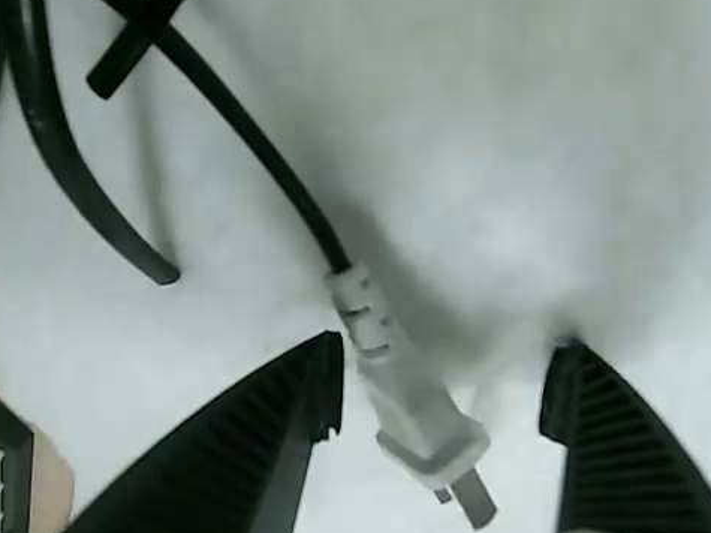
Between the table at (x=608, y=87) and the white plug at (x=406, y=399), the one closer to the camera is the table.
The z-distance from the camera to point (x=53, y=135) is 93 mm.
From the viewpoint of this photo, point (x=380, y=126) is 103 mm away.
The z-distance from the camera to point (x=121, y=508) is 88 mm.
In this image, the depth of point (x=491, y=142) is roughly 100 mm.
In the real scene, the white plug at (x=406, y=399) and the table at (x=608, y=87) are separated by 60 mm, point to point.
